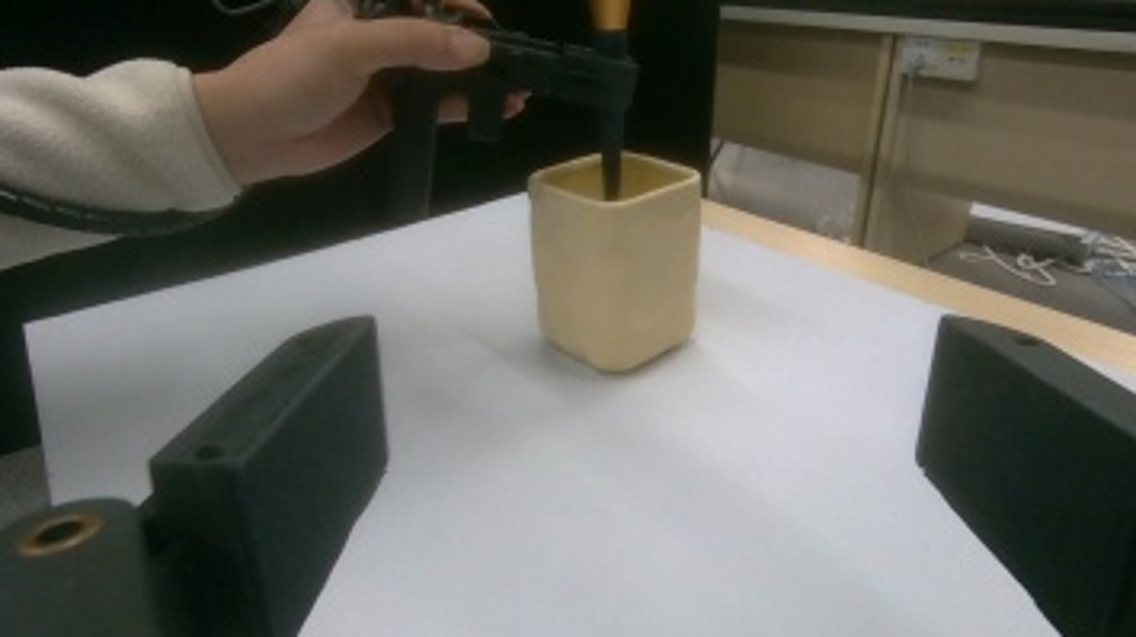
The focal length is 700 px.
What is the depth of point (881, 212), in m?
1.783
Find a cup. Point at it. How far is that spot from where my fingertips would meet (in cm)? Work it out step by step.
Where the fingertips would meet: pixel (642, 347), depth ~ 11.2 cm
Cup: pixel (616, 248), depth ~ 37.1 cm
Ahead = object depth - fingertip depth = 37.1 - 11.2 = 25.9 cm
Right of the fingertips ~ 0.6 cm
Down from the fingertips ~ -3.8 cm
Distance = sqrt(ahead**2 + right**2 + down**2) = sqrt(25.9**2 + 0.6**2 + (-3.8)**2) = 26.2 cm
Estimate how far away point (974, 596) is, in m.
0.272
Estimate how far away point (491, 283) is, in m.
0.530
